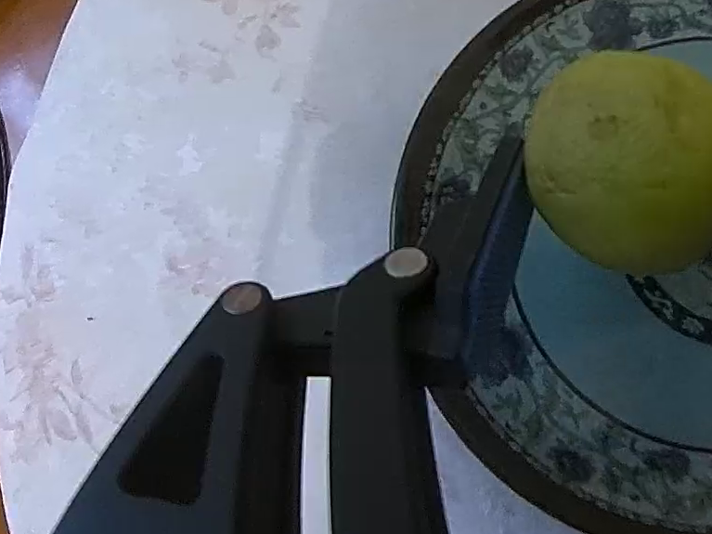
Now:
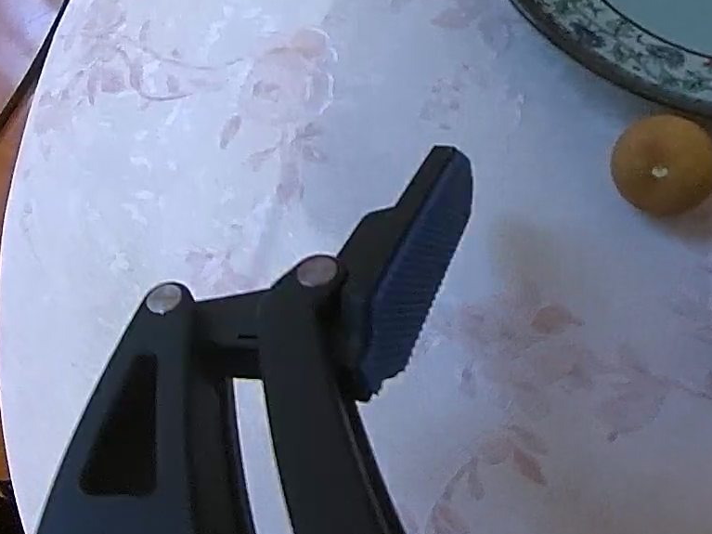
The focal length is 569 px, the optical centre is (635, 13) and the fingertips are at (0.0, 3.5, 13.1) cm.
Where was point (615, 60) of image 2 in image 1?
[610, 496]
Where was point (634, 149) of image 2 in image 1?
out of view
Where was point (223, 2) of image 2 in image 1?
[146, 349]
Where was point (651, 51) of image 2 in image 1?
[649, 462]
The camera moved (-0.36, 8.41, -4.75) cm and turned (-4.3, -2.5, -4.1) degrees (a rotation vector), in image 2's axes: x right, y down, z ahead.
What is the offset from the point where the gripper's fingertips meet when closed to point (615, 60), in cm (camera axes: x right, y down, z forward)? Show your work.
In image 1: (610, 496)
Lens distortion: too large to triangulate
Depth: about 14.4 cm
Right of the camera = (x - centre x) * depth / focal length = (615 - 635) * 14.4 / 569 = -0.5 cm
Down from the camera = (y - centre y) * depth / focal length = (60 - 13) * 14.4 / 569 = 1.2 cm
From the fingertips = (right, down, depth) - fingertips = (-0.5, 1.2, 14.4) - (0.0, 3.5, 13.1) = (-0.5, -2.3, 1.3) cm
Is that point where the fingertips would close? no
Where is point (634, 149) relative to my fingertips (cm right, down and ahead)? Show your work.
In image 1: out of view, so can't triangulate
Depth: about 12.5 cm
Right of the camera = (x - centre x) * depth / focal length = (634 - 635) * 12.5 / 569 = 0.0 cm
Down from the camera = (y - centre y) * depth / focal length = (149 - 13) * 12.5 / 569 = 3.0 cm
From the fingertips = (right, down, depth) - fingertips = (0.0, 3.0, 12.5) - (0.0, 3.5, 13.1) = (0.0, -0.5, -0.6) cm
Is that point where the fingertips would close? yes
